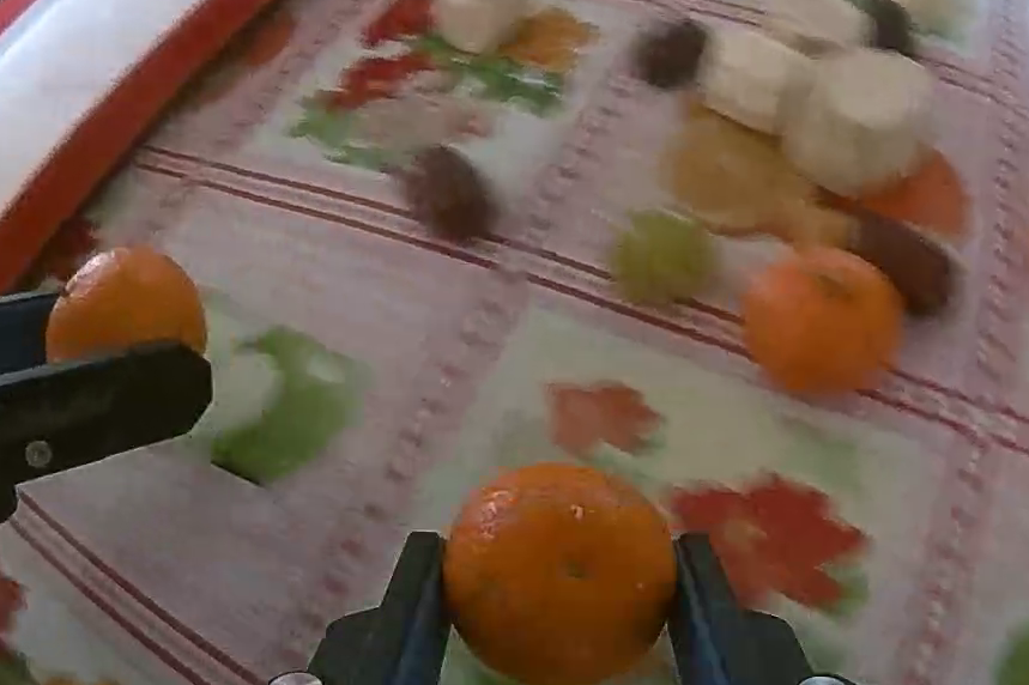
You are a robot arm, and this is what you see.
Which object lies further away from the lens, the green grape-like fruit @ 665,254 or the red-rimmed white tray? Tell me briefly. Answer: The red-rimmed white tray, by depth.
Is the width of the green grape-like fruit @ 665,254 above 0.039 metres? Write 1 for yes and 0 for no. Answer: 0
